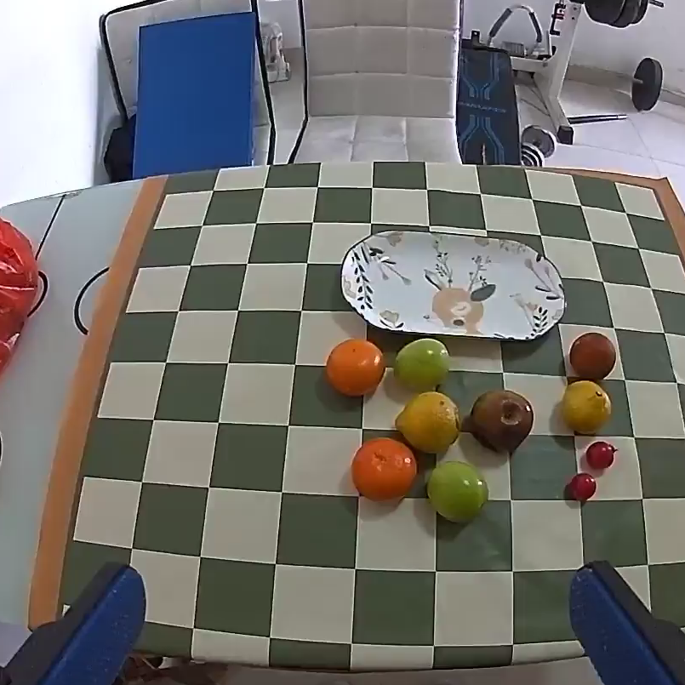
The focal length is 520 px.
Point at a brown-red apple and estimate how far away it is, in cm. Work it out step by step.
Location: (502, 419)
Edge pixels: (473, 403), (528, 436)
Size in the image = √((528 - 473)² + (436 - 403)²) = 64 px
Actual size ≈ 6.4 cm
Distance = focal length × actual size / size in the image = 520 × 6.4 / 64 = 52.0 cm
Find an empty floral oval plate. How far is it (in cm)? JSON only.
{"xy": [511, 259], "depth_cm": 62.0}
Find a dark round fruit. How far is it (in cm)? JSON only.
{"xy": [592, 354], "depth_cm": 53.1}
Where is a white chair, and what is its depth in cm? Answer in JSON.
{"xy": [378, 57], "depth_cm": 107.2}
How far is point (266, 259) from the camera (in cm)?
64.6
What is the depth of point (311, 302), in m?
0.616
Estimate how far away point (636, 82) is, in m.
1.901
